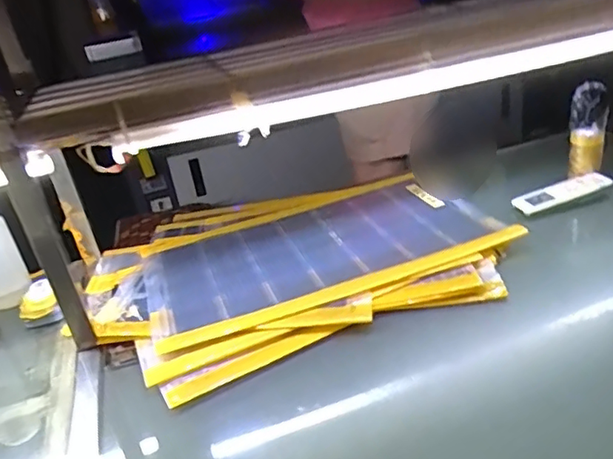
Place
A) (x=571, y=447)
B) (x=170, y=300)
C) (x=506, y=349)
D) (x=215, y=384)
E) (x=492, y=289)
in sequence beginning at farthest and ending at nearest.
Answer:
(x=506, y=349)
(x=571, y=447)
(x=170, y=300)
(x=492, y=289)
(x=215, y=384)

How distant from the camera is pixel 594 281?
97.7 centimetres

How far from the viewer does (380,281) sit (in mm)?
770

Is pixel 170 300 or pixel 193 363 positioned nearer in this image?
pixel 193 363

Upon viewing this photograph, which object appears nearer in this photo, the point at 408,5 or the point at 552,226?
the point at 552,226

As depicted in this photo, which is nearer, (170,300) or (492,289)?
(492,289)

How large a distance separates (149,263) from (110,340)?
0.647 ft

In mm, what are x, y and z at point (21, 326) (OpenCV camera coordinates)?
(-413, 141, 802)

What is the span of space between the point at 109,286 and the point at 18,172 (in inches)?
10.10

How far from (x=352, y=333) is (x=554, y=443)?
0.477m

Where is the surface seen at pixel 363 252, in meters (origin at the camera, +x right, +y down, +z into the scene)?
(0.092, 0.037, 0.903)

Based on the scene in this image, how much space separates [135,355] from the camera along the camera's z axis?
28.42 inches

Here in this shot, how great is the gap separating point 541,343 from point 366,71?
0.594m

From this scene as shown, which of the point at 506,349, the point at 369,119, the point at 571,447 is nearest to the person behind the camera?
the point at 571,447

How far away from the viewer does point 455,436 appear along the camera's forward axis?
3.199 feet

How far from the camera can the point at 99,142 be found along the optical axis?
0.651 meters

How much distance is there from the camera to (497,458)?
0.962 m

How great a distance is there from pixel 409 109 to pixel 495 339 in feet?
1.899

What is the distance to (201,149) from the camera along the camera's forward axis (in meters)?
1.693

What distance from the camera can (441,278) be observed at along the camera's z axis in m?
0.777

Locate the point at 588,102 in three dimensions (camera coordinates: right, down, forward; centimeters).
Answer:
(47.9, -21.6, 94.4)

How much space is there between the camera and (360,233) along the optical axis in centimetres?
93.0

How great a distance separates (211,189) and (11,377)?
1259 millimetres
